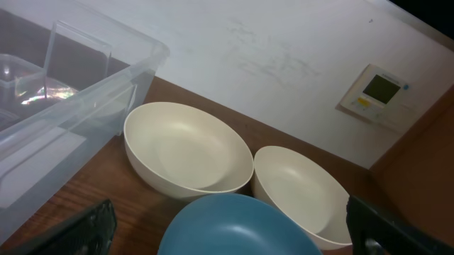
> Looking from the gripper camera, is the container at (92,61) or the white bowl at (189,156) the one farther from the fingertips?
The container.
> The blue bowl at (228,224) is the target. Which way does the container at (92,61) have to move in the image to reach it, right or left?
Right.
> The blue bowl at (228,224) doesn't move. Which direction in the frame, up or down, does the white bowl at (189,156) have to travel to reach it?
Down.
